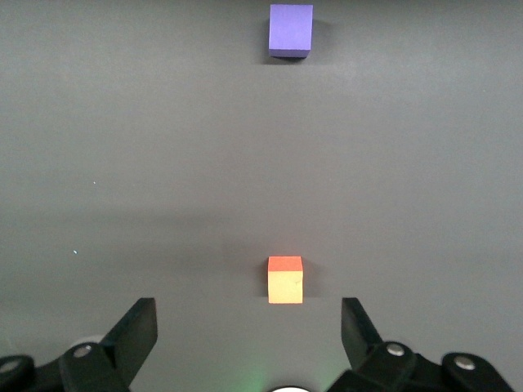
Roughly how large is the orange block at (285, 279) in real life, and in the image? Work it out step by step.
True size ≈ 8.2 cm
Edges: (285, 256), (285, 303)
Size in pixels = 303 − 256 = 47 px
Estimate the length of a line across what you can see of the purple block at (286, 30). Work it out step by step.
True size ≈ 6.0 cm
Edges: (270, 30), (311, 31)
Size in pixels = √((311 − 270)² + (31 − 30)²) = 41 px
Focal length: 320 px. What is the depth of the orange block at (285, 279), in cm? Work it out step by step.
Distance = focal length × true size ÷ size in pixels = 320 × 8.2 ÷ 47 = 55.8 cm
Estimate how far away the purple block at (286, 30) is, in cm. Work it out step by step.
Distance = focal length × true size ÷ size in pixels = 320 × 6.0 ÷ 41 = 46.8 cm
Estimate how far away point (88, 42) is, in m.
0.521
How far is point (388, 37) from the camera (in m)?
0.498
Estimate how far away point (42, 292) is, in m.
0.642
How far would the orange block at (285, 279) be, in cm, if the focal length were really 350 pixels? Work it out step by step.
Distance = focal length × true size ÷ size in pixels = 350 × 8.2 ÷ 47 = 61.1 cm
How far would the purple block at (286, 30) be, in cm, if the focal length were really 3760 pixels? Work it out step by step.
Distance = focal length × true size ÷ size in pixels = 3760 × 6.0 ÷ 41 = 550.2 cm
